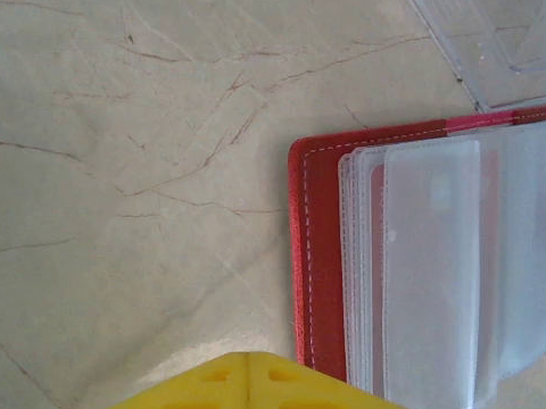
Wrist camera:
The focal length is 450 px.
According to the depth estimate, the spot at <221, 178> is 4.1 inches from the camera.
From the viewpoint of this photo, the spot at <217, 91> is 4.0 inches away.
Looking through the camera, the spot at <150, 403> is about 2.7 inches away.
